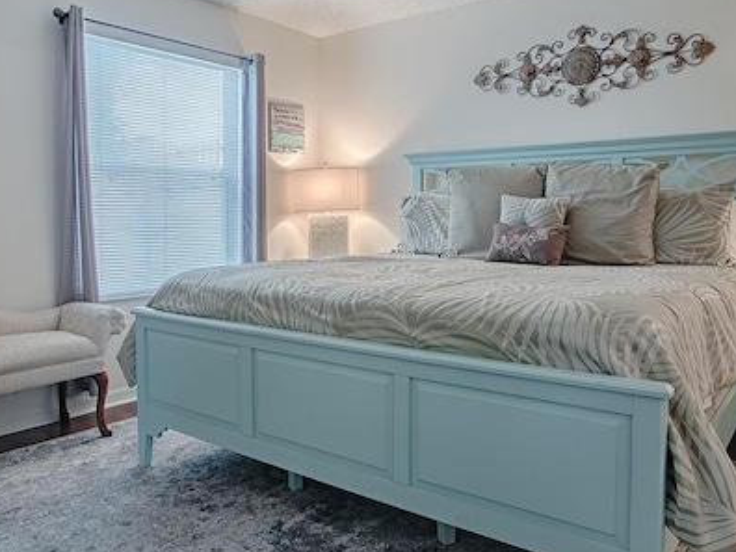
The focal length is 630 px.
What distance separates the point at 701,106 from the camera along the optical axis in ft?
11.4

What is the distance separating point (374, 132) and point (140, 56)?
70.8 inches

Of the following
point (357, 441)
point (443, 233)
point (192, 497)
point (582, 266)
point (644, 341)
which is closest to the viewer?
point (644, 341)

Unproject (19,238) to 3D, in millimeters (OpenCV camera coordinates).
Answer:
(-1854, -201, 3348)

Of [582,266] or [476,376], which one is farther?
[582,266]

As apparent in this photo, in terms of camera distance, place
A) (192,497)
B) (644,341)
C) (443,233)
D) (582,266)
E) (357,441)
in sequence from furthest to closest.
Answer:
(443,233)
(582,266)
(192,497)
(357,441)
(644,341)

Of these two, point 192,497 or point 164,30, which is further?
point 164,30

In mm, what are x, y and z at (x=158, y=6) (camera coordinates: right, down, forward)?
(-1319, -1700, 3900)

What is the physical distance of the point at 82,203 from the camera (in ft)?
11.3

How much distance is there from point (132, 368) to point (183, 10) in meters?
2.43

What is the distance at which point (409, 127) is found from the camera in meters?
4.68

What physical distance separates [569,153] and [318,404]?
251cm

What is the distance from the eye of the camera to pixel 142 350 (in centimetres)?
284

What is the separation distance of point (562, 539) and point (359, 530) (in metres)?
0.79

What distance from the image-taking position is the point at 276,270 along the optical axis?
2.69 meters

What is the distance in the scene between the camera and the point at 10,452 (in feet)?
9.92

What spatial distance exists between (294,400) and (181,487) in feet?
2.31

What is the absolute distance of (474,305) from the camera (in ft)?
6.12

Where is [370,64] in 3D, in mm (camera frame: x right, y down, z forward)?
(20, -1651, 4850)

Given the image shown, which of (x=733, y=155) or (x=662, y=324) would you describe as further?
(x=733, y=155)

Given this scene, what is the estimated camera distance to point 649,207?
3.05 metres

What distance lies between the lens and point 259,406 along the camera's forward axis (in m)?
2.40

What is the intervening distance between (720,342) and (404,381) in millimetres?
1080
